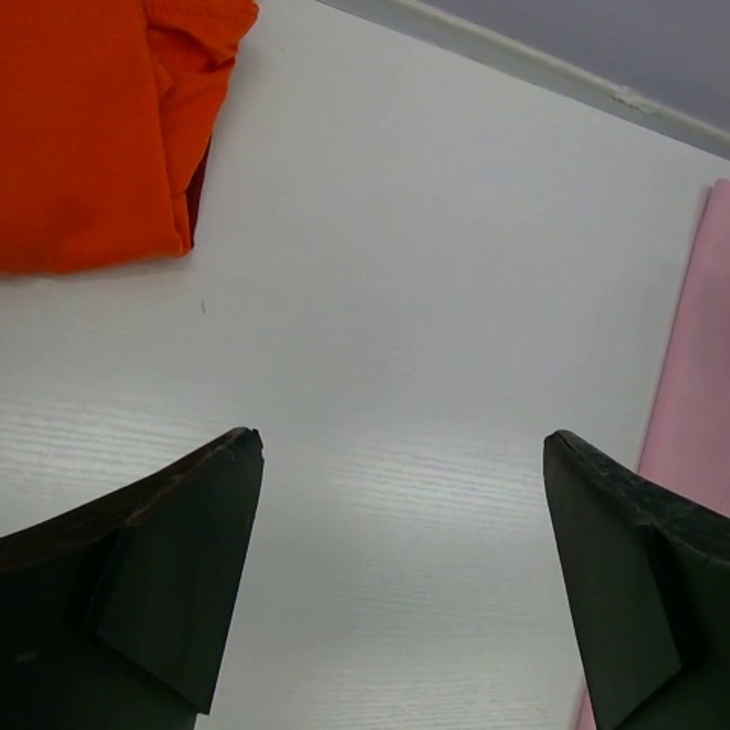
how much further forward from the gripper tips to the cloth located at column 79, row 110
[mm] 209 mm
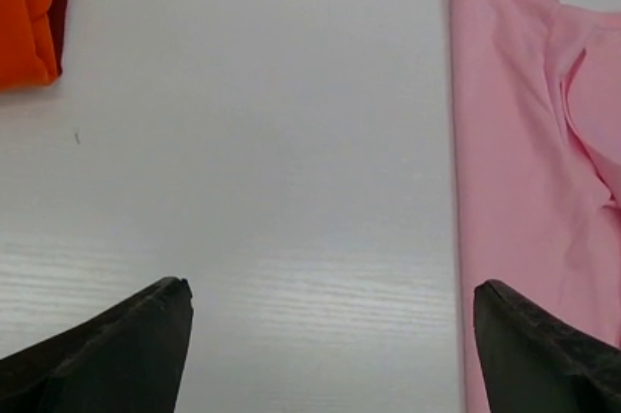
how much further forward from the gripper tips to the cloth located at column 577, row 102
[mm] 295 mm
